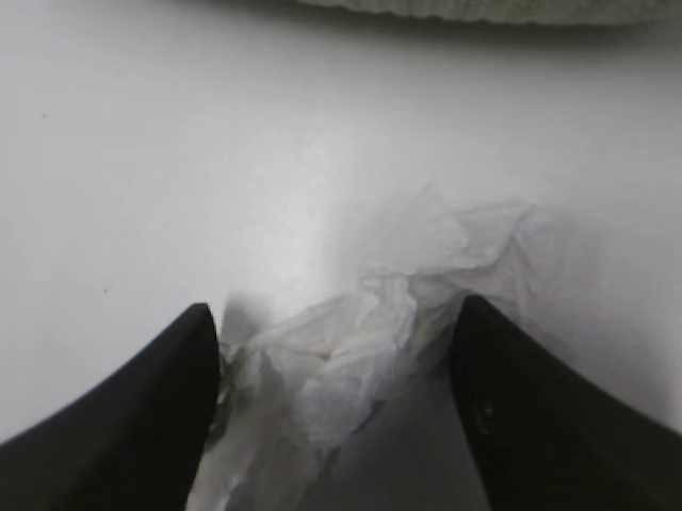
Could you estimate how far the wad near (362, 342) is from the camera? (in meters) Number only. 0.113
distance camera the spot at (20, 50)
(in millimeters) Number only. 129
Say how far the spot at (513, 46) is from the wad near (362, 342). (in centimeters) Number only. 7.2
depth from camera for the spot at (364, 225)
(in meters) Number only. 0.117
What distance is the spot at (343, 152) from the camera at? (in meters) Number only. 0.117
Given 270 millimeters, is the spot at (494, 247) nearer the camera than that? Yep.
